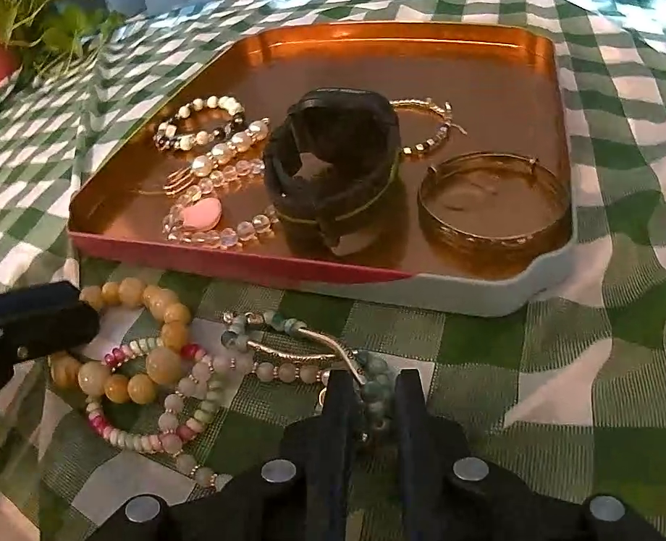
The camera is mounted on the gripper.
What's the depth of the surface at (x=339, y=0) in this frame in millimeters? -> 452
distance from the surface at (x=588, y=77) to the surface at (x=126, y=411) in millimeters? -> 315
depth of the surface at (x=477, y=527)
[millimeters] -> 64
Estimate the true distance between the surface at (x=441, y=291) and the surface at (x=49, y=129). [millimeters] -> 440
